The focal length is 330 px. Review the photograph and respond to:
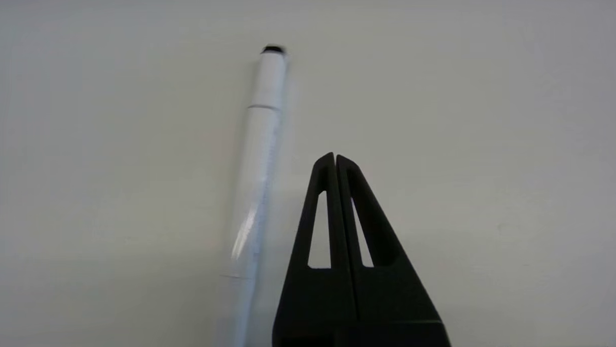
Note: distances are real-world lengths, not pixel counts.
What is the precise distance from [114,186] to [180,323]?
8.0 centimetres

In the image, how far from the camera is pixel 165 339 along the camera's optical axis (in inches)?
5.97

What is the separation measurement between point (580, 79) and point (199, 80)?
0.24 m

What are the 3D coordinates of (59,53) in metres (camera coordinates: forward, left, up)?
(0.199, 0.151, 0.073)

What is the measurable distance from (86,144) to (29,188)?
3.6 cm

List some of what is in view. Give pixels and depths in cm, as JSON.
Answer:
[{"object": "table", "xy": [489, 146], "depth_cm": 18.5}, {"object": "black marker", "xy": [258, 161], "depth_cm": 17.6}]

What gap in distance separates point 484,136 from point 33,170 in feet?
0.83

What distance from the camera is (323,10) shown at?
213 mm

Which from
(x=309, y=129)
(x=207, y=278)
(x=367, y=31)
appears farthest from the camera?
(x=367, y=31)

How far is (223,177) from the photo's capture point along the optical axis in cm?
17.7

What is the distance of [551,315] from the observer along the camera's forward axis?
0.514ft

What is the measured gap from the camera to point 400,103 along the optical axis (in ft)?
0.63

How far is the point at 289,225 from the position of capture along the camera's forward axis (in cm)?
16.9

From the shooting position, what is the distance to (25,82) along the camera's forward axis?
0.19 metres

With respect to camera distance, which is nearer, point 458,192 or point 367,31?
point 458,192

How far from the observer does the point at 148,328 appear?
153 mm

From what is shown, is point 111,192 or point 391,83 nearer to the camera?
point 111,192

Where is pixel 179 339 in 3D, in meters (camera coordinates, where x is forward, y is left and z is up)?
(0.152, 0.060, -0.078)
